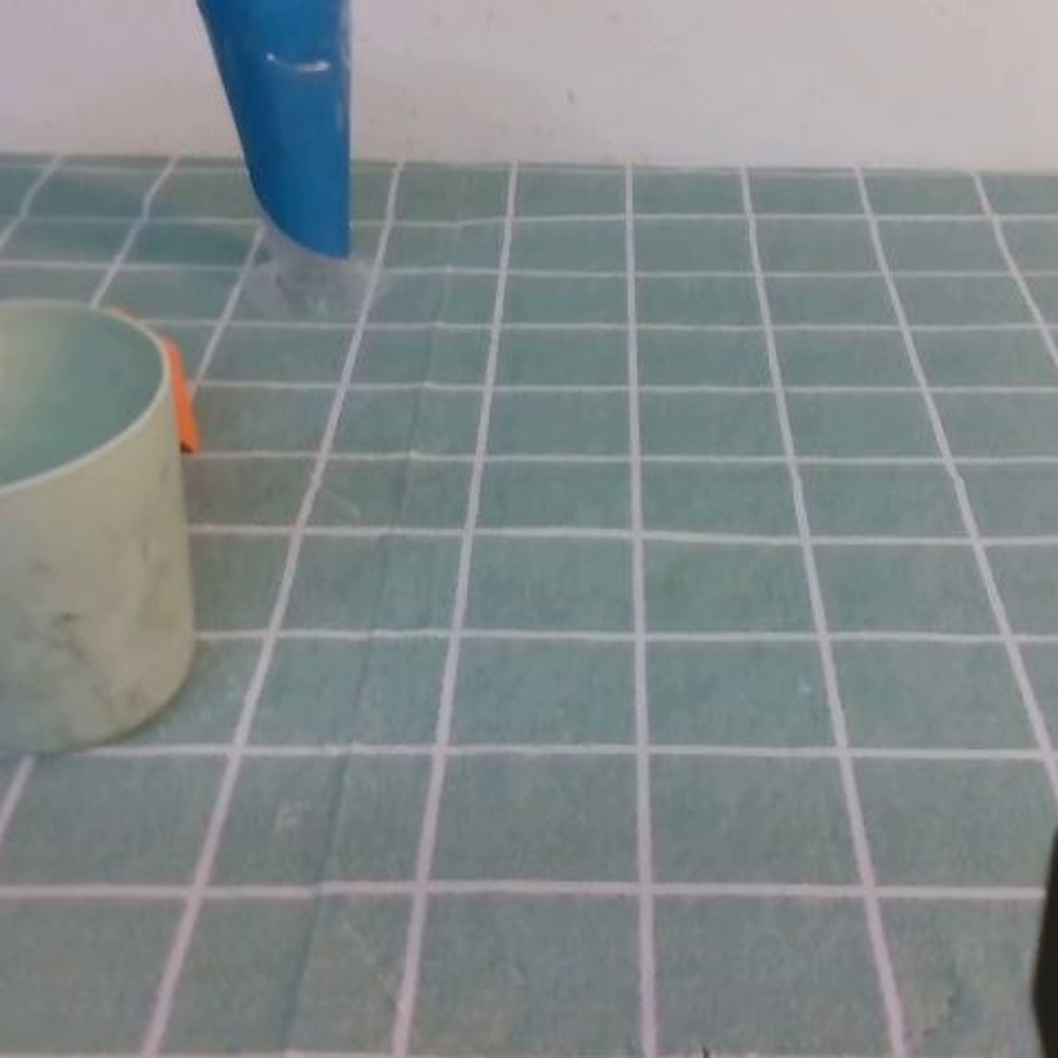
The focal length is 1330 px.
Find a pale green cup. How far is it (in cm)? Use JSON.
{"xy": [45, 519], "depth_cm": 26.5}
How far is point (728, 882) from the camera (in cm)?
29.3
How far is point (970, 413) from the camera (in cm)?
43.6
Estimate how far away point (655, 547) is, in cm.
38.0
